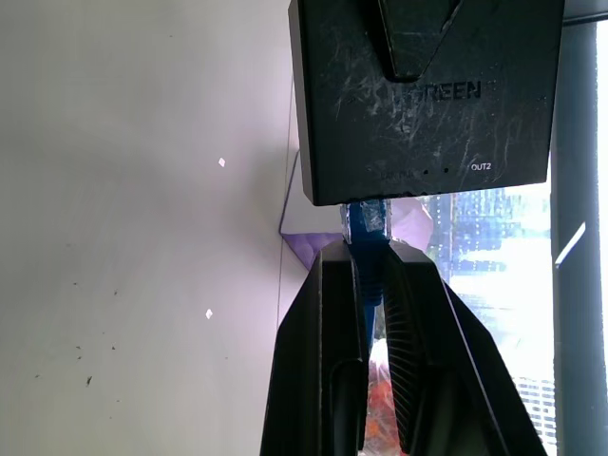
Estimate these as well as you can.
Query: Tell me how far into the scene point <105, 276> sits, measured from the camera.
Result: 5.9 inches
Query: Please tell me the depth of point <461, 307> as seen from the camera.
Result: 2.8 inches
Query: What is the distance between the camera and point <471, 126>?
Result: 3.1 inches
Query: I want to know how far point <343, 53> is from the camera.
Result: 2.8 inches
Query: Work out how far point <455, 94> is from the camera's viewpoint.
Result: 3.0 inches
